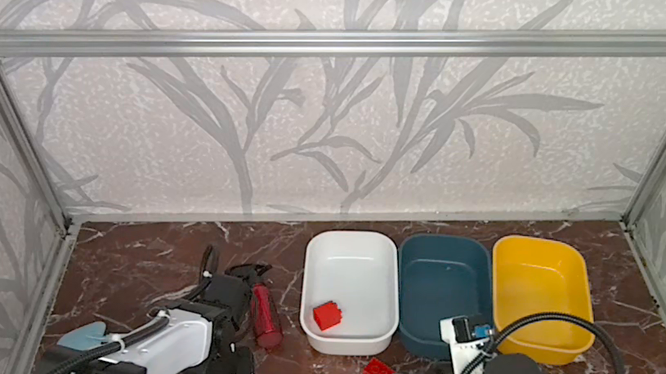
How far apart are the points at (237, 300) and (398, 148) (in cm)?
49.9
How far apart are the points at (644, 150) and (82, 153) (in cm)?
107.4
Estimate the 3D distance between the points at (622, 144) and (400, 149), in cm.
42.1
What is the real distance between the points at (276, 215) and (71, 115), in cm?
43.1
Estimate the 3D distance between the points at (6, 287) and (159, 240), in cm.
28.7
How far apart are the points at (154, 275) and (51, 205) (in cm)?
28.0
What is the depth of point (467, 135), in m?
1.13
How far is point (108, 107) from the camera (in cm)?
106.9
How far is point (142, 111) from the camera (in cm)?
107.9
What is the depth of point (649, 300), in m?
1.11
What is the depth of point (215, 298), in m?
0.81
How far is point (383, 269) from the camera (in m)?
1.12
